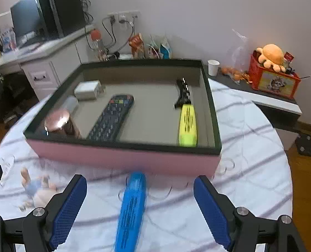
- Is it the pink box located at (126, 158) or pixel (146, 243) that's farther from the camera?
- I think the pink box located at (126, 158).
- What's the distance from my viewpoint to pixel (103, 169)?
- Approximately 224 millimetres.
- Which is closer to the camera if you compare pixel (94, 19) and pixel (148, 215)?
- The closer one is pixel (148, 215).
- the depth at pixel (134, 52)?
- 1099 millimetres from the camera.
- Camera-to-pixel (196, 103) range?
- Its depth is about 313 millimetres.
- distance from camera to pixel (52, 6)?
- The depth is 704 millimetres.
